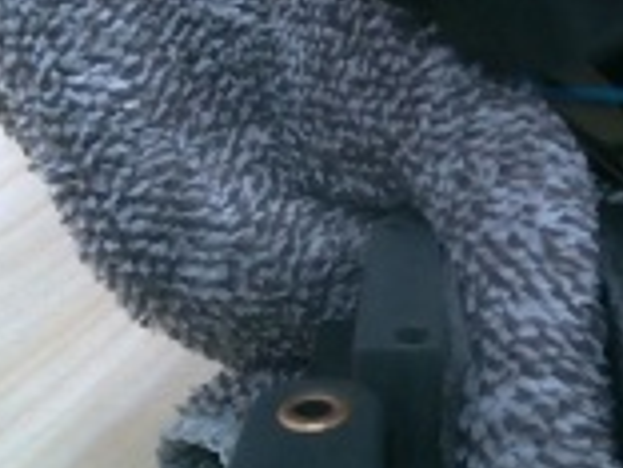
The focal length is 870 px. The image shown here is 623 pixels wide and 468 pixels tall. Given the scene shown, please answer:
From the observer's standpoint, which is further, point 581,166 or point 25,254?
point 25,254

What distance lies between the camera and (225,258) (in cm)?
10.2

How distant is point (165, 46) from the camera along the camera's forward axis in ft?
0.35

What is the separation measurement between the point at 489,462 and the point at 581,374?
0.040ft

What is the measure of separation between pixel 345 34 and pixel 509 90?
0.02 metres

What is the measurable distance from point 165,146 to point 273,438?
0.05m

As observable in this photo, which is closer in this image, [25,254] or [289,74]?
[289,74]

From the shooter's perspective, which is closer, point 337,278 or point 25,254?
point 337,278

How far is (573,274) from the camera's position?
8.5 centimetres

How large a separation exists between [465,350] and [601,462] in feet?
0.06

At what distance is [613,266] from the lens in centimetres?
8.5

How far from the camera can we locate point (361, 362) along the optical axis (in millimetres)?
76

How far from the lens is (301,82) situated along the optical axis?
105mm

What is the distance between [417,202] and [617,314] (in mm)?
27

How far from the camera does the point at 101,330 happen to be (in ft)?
0.74

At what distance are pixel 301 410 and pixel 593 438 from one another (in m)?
0.03

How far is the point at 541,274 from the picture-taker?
0.09 metres

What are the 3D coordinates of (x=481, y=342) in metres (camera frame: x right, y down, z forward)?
(0.017, 0.011, 0.084)

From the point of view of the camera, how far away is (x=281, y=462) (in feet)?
0.21

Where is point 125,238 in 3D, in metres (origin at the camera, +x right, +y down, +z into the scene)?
(-0.021, 0.000, 0.102)

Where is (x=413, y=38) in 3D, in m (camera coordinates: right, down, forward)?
(0.012, -0.022, 0.096)
